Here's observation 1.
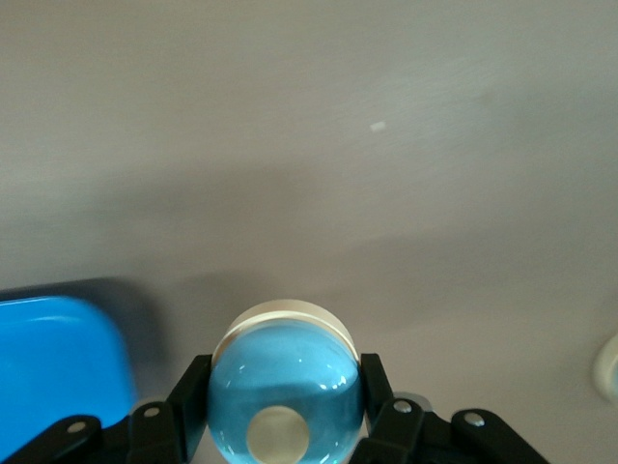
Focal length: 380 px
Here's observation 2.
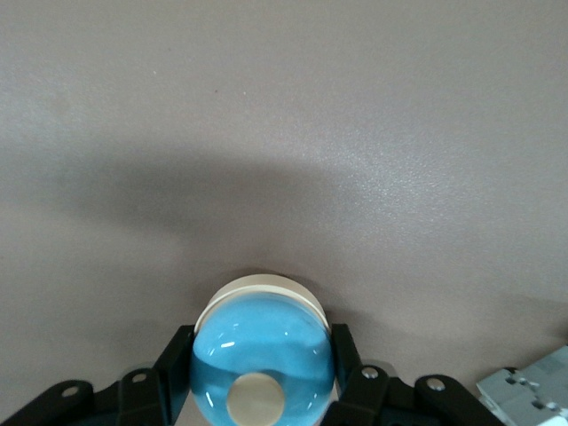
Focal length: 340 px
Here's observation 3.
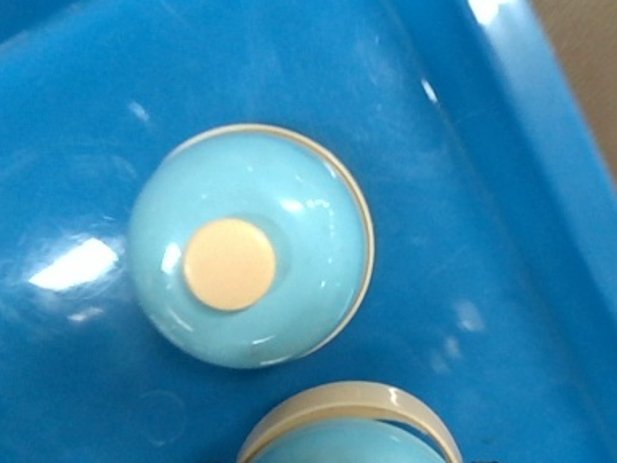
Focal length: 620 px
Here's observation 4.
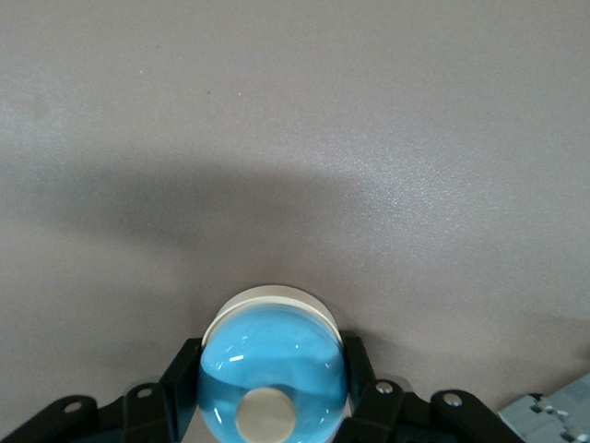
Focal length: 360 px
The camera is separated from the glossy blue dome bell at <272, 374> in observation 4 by 12 centimetres.
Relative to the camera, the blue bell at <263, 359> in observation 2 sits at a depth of 12 centimetres.
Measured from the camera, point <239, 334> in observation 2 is 12 centimetres away.
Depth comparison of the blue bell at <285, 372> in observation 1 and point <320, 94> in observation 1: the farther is point <320, 94> in observation 1.
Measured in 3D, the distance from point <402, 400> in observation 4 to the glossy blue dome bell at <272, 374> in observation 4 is 4 centimetres.
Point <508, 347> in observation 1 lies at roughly 27 centimetres from the camera.
